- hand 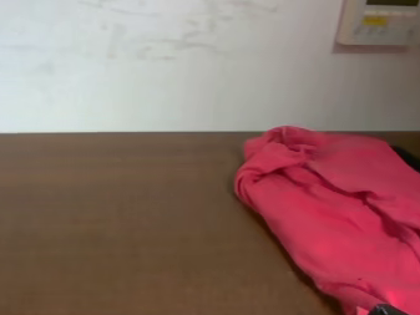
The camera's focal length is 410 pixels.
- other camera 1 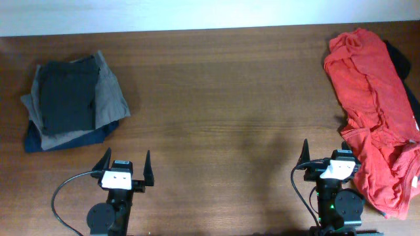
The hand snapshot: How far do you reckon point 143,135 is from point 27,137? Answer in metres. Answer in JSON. {"result_m": 0.170}
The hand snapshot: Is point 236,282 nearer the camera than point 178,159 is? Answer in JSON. {"result": true}
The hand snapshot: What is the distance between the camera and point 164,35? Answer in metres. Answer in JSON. {"result_m": 0.564}
